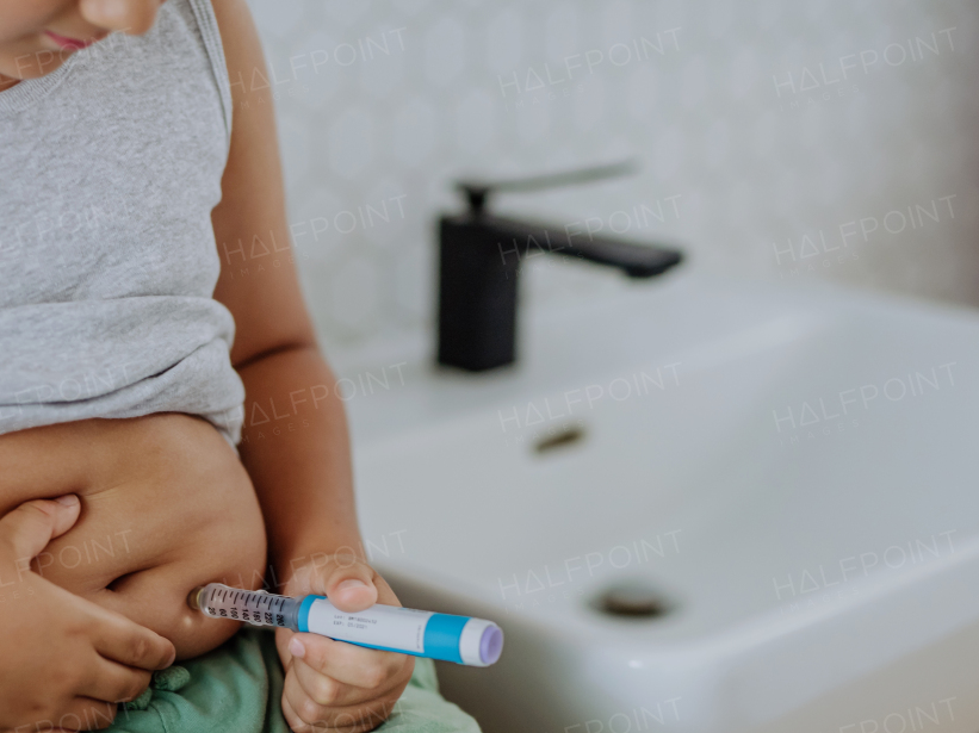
I need to know: is the insulin pen @ (358,623) nearer the camera than the black faucet @ (500,260) is?
Yes.
dist the insulin pen @ (358,623) to the point at (749,331)? Use a full sentence.
The vector from the insulin pen @ (358,623) to the point at (749,331) has a length of 0.64 metres.
What distance is the point at (384,229) from the camera at? Use a full sentence.
From the lens, the point at (384,229) is about 1.32 metres away.
